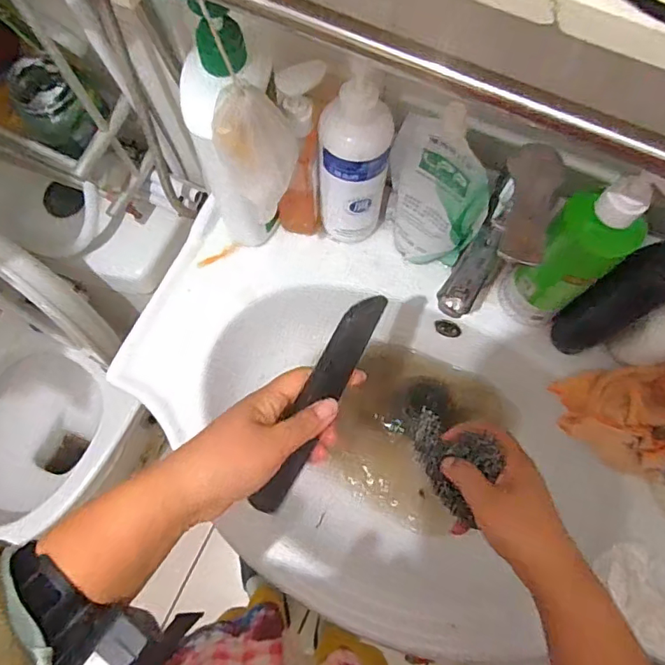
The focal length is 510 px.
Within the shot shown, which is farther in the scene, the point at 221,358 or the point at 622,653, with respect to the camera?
the point at 221,358

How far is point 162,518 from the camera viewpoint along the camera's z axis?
0.31 m

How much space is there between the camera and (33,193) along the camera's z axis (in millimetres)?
832

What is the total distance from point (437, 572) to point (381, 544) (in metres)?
0.06

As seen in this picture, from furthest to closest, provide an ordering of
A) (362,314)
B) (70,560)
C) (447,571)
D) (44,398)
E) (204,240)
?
(44,398) → (204,240) → (447,571) → (362,314) → (70,560)

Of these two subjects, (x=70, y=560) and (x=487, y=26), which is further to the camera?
(x=487, y=26)

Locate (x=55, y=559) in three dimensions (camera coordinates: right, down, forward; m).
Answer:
(-0.159, 0.130, 0.292)

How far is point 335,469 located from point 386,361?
0.481 feet

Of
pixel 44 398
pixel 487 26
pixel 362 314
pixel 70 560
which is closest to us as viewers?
pixel 70 560

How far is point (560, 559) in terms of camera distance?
1.155 feet

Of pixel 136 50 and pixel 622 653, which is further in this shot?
pixel 136 50

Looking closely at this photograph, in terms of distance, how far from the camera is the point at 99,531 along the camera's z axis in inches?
11.78

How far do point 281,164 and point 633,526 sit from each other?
465 mm

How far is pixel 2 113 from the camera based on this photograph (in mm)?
660

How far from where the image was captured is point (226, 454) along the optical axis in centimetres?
32.9

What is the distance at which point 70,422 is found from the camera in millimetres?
1225

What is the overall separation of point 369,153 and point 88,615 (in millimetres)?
383

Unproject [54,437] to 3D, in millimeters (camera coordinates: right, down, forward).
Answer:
(-658, 249, 1203)

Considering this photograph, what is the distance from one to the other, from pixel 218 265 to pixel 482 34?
13.25 inches

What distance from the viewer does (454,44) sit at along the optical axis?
16.23 inches

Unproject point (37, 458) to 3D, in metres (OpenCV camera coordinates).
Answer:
(-0.684, 0.292, 1.180)

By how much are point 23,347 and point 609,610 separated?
45.73 inches

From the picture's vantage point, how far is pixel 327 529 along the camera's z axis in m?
0.54
